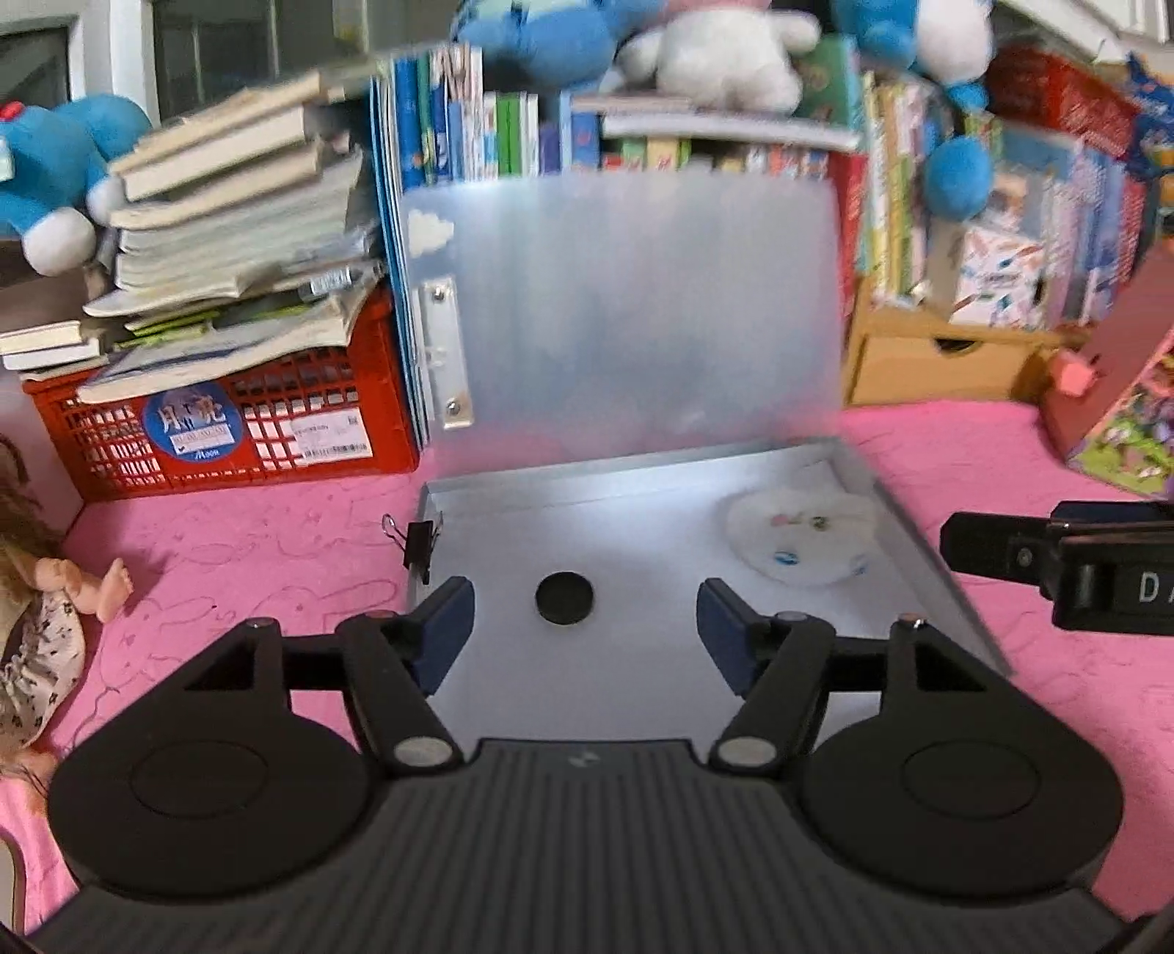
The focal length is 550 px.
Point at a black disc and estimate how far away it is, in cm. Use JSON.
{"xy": [564, 597], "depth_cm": 30.1}
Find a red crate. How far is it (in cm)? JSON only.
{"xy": [368, 385], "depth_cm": 36.4}
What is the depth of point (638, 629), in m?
0.287
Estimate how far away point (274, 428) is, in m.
0.375
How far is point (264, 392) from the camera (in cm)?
35.4
